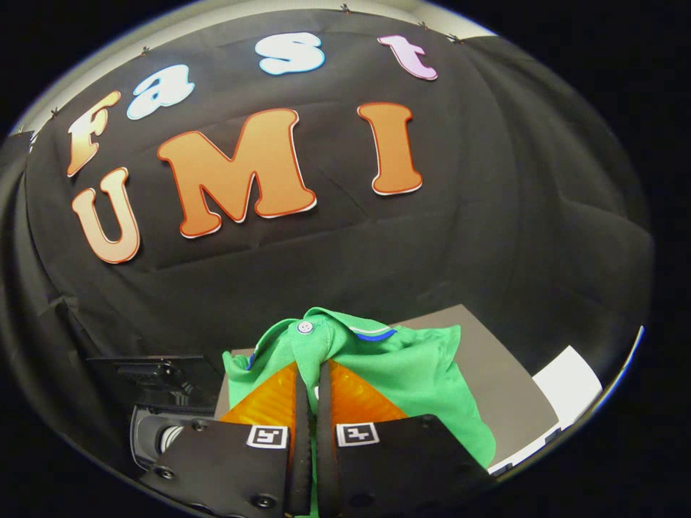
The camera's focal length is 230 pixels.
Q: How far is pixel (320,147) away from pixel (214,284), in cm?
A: Close to 54.0 cm.
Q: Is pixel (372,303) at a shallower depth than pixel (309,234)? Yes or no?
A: no
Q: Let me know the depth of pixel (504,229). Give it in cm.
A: Depth: 81.3 cm.
